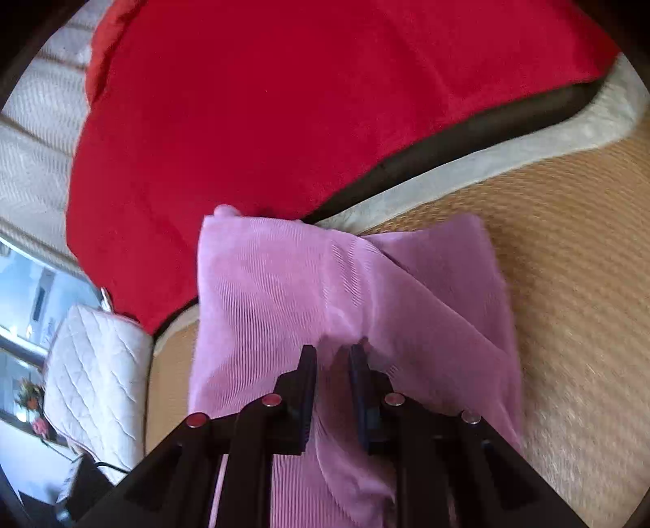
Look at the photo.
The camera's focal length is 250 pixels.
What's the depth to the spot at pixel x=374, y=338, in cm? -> 12.8
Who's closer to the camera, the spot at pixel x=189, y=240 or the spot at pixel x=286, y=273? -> spot at pixel x=286, y=273
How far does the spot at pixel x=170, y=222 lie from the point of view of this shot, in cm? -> 38.6
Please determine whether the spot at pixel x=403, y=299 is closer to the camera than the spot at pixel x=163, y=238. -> yes
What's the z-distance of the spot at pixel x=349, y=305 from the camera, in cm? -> 14.3
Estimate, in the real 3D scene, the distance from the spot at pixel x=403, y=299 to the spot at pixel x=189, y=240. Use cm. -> 39.3
